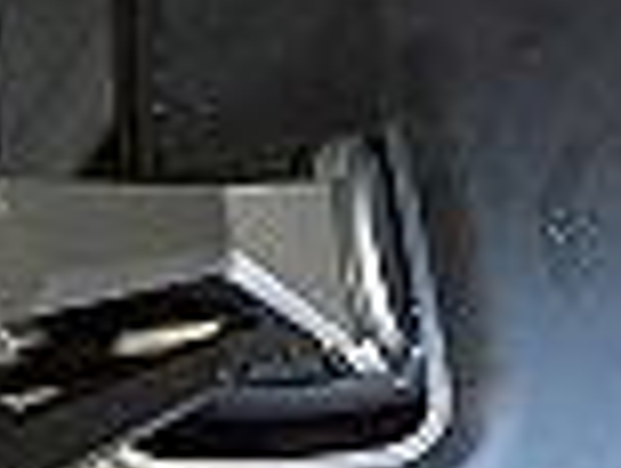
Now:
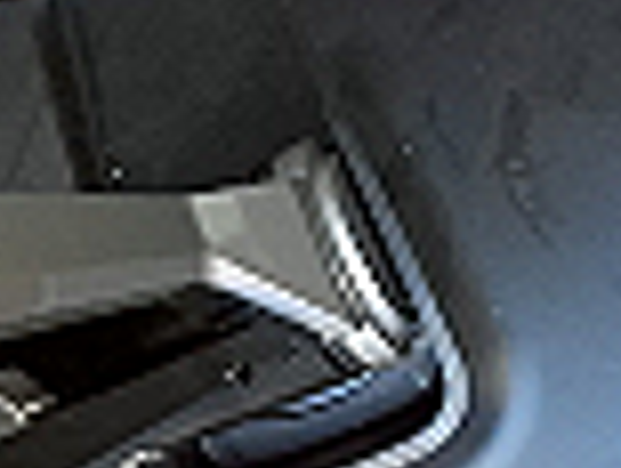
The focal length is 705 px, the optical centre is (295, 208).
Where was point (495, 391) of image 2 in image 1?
[476, 423]
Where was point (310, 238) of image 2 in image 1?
[335, 241]
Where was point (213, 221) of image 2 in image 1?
[244, 217]
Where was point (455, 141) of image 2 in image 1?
[504, 169]
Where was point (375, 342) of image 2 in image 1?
[370, 356]
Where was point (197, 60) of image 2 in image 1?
[265, 12]
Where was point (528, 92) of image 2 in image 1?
[591, 140]
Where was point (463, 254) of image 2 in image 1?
[481, 283]
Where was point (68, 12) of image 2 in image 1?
out of view
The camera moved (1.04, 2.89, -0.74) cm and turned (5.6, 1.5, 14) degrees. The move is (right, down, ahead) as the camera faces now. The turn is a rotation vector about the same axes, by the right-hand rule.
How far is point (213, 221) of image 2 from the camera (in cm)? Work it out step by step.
Same point in image 1: (244, 217)
Lens distortion: small
Corrected for the turn = (244, 217) rotated by (-5.6, -1.5, -14) degrees = (237, 300)
Disparity in y = 300 - 221 = 79 px
Pixels from centre = 300 - 208 = 92 px
Depth = (focal length · move down - pixels from centre · move ahead) / disparity = (705 · 2.89 - 92 · (-0.74)) / 79 = (2037.45 - (-68.08)) / 79 = 2105.53 / 79 = 26.7 cm
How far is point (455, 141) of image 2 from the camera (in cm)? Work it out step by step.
Same point in image 1: (504, 169)
Lens distortion: small
Corrected for the turn = (504, 169) rotated by (-5.6, -1.5, -14) degrees = (476, 191)
Disparity in y = 191 - 141 = 50 px
Pixels from centre = 191 - 208 = -17 px
Depth = (focal length · move down - pixels from centre · move ahead) / disparity = (705 · 2.89 - (-17) · (-0.74)) / 50 = (2037.45 - 12.58) / 50 = 2024.87 / 50 = 40.5 cm
